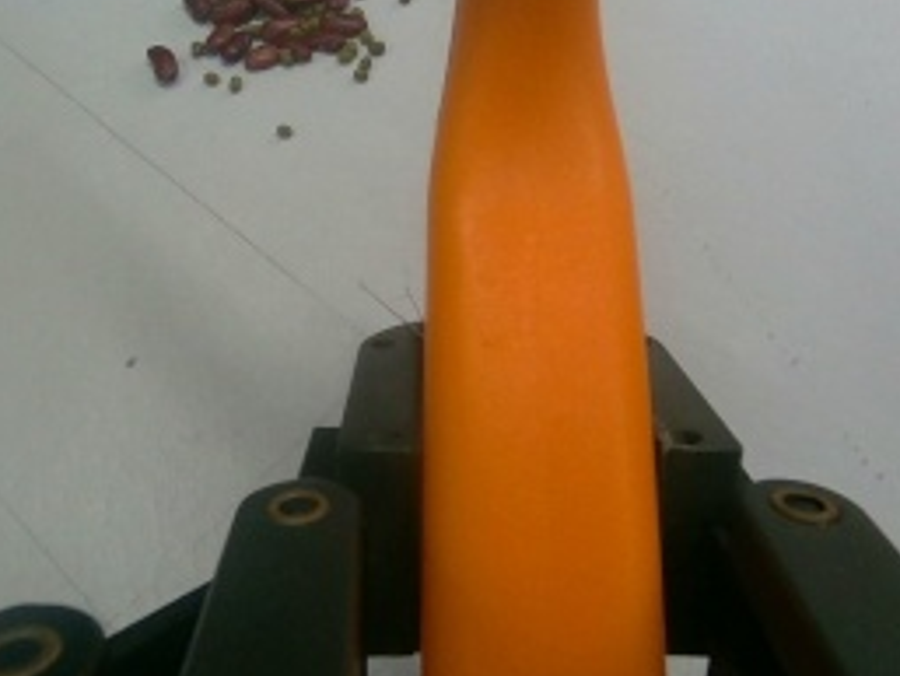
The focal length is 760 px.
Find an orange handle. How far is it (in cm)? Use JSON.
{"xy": [544, 611], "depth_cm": 6.9}
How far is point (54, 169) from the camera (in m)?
0.24
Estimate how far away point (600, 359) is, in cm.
7.8
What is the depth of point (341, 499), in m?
0.07
